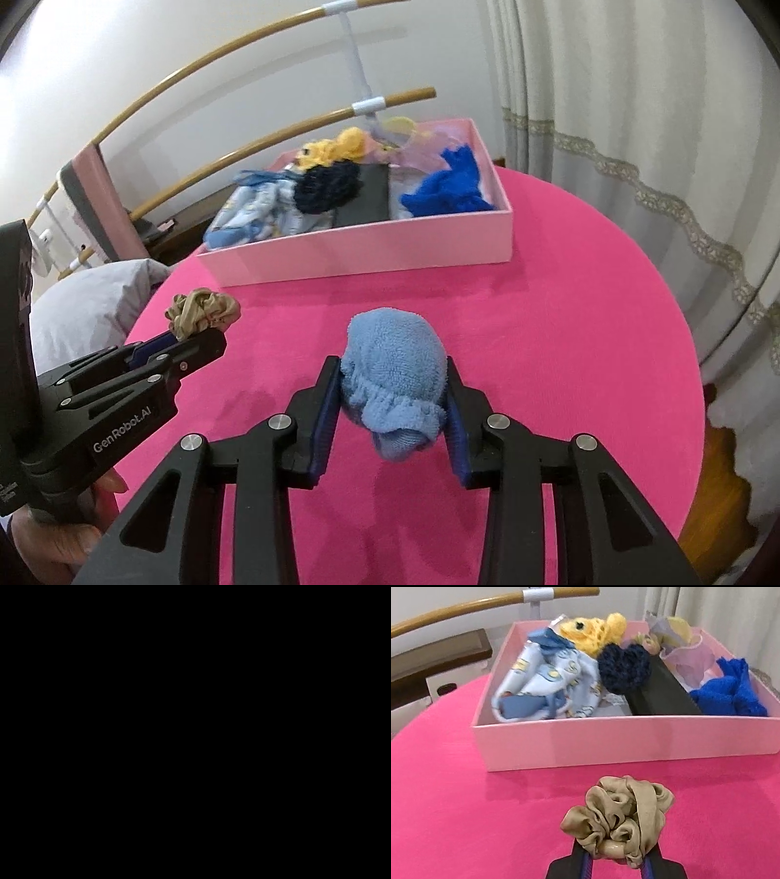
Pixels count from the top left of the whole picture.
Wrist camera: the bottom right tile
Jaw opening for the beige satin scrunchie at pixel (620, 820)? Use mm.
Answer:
31 mm.
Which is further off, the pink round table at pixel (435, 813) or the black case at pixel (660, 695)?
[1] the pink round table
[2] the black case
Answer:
[2] the black case
